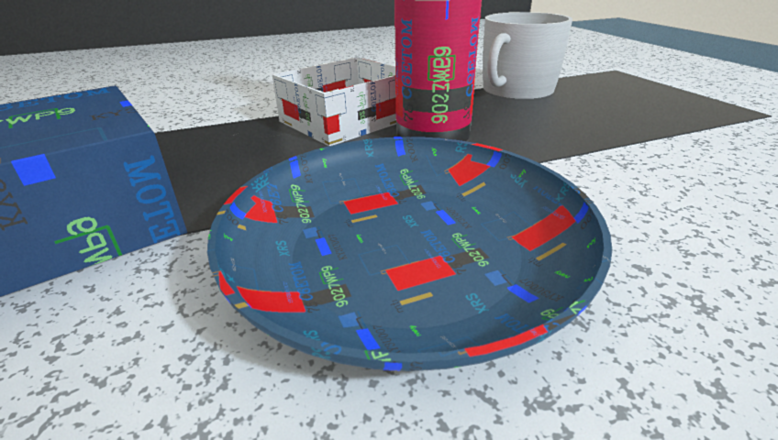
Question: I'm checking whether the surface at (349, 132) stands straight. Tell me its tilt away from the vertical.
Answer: 0 degrees

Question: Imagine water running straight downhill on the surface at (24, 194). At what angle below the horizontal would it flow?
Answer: 90 degrees

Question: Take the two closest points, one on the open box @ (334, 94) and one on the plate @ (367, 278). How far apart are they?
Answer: 6.2 centimeters

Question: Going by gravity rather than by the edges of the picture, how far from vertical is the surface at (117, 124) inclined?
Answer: 90 degrees

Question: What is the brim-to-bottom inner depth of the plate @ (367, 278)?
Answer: 2.5 centimeters

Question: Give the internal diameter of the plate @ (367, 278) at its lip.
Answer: 20.5 centimeters

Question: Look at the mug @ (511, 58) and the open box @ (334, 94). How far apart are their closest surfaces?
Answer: 9.1 centimeters

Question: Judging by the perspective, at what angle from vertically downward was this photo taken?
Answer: 57 degrees

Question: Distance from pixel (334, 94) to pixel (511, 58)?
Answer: 21.8 centimeters

